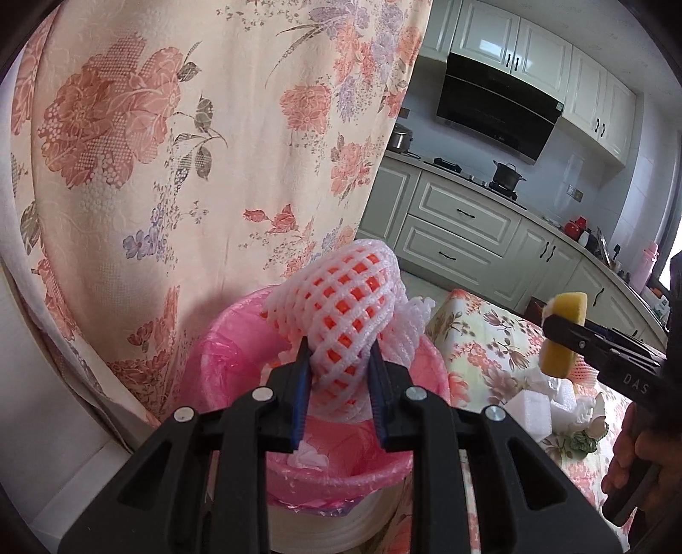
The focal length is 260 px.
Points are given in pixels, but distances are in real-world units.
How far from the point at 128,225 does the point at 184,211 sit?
0.086 m

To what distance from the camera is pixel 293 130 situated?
274 mm

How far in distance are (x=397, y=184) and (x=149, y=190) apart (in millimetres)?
1724

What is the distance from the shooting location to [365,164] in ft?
1.747

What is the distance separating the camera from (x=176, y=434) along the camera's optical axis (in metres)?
0.055

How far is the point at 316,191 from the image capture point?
395mm

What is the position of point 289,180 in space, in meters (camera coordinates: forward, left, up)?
(0.317, 0.064, 0.128)

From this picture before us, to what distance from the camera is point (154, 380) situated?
0.175 metres

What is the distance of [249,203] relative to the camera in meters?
0.284

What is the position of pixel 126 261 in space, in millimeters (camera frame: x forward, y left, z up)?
(128, 137, 13)

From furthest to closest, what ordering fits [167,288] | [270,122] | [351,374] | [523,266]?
1. [523,266]
2. [270,122]
3. [167,288]
4. [351,374]

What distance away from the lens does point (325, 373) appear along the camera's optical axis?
0.107 meters

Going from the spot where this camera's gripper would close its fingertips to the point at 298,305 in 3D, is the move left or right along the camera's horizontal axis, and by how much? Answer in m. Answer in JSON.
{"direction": "left", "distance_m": 0.018}

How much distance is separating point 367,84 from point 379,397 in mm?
496

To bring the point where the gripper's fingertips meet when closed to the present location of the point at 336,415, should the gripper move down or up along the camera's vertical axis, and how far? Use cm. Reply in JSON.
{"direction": "down", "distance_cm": 3.1}

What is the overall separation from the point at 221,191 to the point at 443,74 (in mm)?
2260

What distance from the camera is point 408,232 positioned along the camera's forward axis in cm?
178.1

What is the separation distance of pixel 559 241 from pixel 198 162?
6.529 ft

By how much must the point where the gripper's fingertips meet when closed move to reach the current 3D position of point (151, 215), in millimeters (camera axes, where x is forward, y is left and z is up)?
(10, 126, 78)

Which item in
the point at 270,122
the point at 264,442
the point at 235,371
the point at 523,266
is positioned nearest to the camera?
the point at 264,442

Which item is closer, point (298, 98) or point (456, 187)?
point (298, 98)

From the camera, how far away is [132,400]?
0.145 meters

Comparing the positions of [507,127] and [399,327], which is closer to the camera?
[399,327]

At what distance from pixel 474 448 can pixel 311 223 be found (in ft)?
1.312

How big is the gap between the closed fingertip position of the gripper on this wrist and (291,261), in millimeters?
293

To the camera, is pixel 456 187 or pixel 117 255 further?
pixel 456 187

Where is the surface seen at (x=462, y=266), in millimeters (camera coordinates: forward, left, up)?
(1711, -868, 99)
